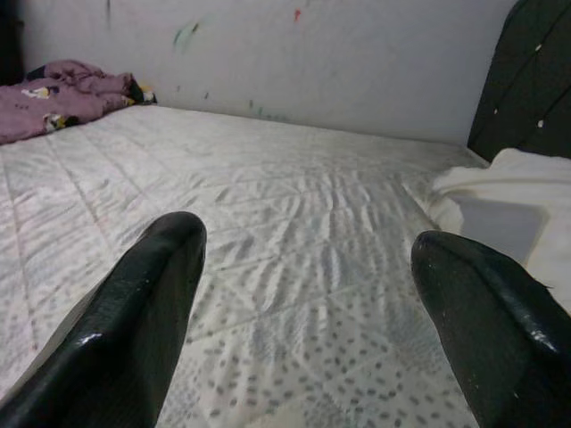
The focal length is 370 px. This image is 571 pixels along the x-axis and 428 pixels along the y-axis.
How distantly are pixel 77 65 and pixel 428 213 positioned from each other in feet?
4.875

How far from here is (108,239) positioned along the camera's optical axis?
510mm

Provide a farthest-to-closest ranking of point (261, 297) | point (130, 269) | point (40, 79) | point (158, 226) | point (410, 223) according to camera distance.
point (40, 79), point (410, 223), point (261, 297), point (158, 226), point (130, 269)

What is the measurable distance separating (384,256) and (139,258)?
20.41 inches

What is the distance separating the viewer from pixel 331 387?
0.324 meters

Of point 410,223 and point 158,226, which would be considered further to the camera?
point 410,223

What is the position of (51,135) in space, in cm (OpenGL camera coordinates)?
(-63.7, 20.8, -97.2)

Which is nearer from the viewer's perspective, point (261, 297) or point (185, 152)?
point (261, 297)

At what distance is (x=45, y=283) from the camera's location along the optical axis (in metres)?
0.409

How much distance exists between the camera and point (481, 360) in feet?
0.233

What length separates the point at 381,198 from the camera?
2.561 feet

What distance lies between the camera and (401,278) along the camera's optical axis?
19.85 inches

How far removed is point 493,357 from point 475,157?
1.309m

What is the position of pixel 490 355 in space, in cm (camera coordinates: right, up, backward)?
(3.9, -2.7, -6.8)

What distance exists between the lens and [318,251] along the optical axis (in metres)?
0.547

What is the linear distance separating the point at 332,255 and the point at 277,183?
304 millimetres

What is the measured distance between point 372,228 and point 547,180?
26.4cm

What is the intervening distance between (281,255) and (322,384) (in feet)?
0.724

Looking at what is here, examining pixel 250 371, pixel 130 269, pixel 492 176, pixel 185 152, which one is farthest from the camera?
pixel 185 152

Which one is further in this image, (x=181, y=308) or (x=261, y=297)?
(x=261, y=297)

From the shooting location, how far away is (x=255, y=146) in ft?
3.460

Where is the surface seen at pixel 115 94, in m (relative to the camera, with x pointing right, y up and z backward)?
(-0.649, 0.447, -1.361)

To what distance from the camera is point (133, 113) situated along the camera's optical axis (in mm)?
1312
